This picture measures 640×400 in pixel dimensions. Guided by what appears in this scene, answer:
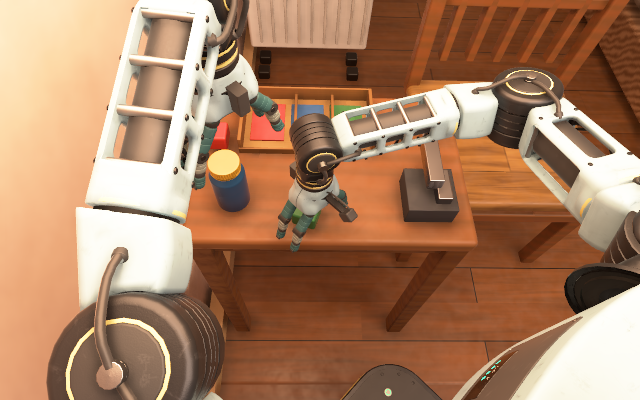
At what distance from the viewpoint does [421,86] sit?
144.9 cm

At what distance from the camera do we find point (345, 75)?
2.156m

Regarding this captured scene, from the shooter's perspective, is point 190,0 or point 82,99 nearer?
point 190,0

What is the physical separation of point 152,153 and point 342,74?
1976 mm

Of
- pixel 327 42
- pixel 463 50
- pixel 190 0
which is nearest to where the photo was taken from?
pixel 190 0

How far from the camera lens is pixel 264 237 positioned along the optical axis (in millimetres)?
819

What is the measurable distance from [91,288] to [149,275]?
0.037 meters

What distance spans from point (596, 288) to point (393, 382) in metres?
0.899

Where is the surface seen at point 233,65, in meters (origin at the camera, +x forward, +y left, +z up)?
(0.412, 0.086, 0.134)

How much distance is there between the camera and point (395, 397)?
1169 mm

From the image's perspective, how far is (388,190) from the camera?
884 mm

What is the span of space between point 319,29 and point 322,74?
0.970 ft

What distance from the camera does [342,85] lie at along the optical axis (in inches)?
83.41

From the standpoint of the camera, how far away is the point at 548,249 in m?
1.536

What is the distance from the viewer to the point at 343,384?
140.7 cm

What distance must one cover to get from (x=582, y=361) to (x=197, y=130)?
1.097 feet

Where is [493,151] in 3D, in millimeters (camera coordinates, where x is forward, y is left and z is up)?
(1315, -551, 154)

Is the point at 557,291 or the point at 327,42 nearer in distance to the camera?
the point at 557,291

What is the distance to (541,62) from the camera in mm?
2257

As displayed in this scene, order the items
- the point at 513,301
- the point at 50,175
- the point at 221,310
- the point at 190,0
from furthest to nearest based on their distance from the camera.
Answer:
1. the point at 513,301
2. the point at 221,310
3. the point at 50,175
4. the point at 190,0

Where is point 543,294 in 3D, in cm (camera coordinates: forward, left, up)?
(159.2, -85.9, -36.3)

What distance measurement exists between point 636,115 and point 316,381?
1.949m

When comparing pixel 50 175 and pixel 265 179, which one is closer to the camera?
pixel 50 175
